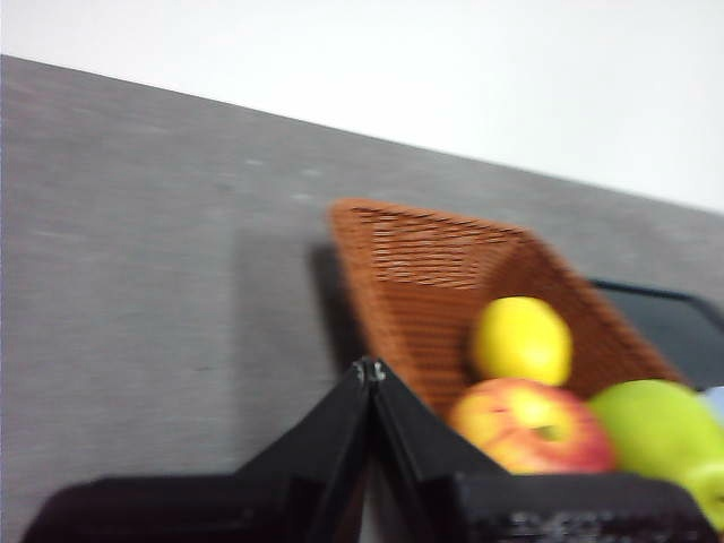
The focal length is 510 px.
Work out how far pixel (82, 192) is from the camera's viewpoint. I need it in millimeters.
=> Around 408 millimeters.
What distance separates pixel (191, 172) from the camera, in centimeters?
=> Around 49.6 centimeters.
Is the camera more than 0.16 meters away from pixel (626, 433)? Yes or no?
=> Yes.
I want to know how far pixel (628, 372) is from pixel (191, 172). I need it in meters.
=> Around 0.408 meters.
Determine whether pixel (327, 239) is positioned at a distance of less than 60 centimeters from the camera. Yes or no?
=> Yes.
